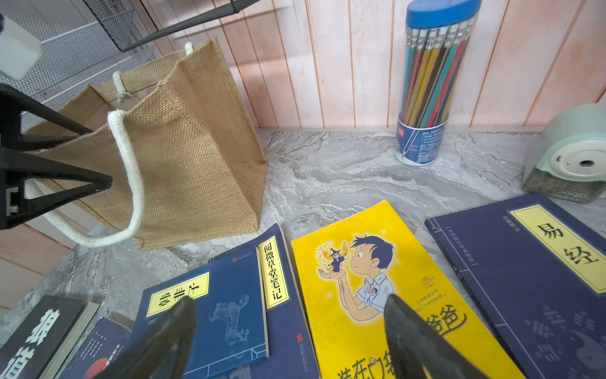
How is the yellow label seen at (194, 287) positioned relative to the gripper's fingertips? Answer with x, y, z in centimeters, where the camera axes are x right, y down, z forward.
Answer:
(-13.8, 8.3, 20.7)
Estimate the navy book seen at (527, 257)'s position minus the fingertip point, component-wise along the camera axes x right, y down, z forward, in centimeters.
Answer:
(24.7, 1.8, 12.7)
